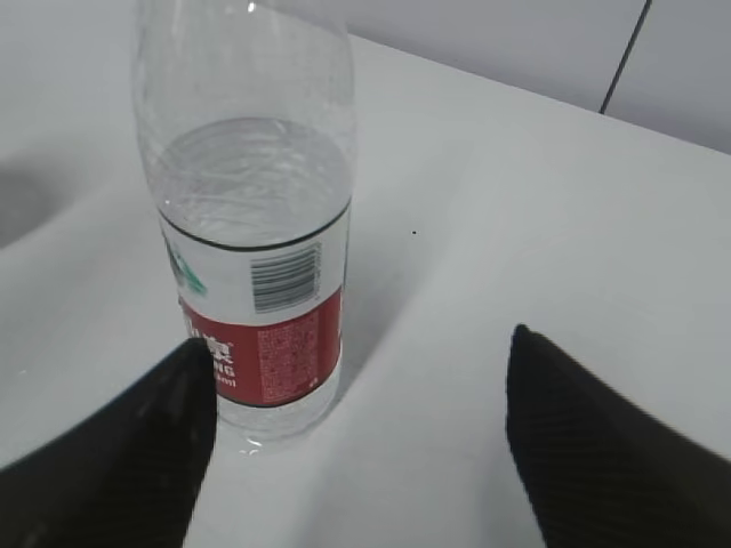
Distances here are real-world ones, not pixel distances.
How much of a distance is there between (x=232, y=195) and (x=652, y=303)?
0.23 m

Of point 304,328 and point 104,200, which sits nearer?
point 304,328

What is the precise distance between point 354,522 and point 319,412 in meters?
0.04

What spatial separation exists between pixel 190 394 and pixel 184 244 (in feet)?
0.19

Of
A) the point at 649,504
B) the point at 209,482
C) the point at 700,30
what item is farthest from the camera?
the point at 700,30

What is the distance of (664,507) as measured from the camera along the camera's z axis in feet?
0.21

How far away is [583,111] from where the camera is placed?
423 millimetres

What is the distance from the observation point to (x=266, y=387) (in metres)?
0.19

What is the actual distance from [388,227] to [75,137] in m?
0.22

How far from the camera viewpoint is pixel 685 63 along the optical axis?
0.43 meters

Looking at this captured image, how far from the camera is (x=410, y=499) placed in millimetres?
216

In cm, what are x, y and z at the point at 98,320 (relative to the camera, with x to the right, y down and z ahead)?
(-13.0, 3.2, 27.1)

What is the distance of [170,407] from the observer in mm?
93

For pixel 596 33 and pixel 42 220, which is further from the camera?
pixel 596 33

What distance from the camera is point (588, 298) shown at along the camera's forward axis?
0.937ft

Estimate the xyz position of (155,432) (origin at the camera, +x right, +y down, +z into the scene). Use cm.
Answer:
(-3.3, 2.8, 8.8)

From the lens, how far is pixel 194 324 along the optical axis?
0.18m

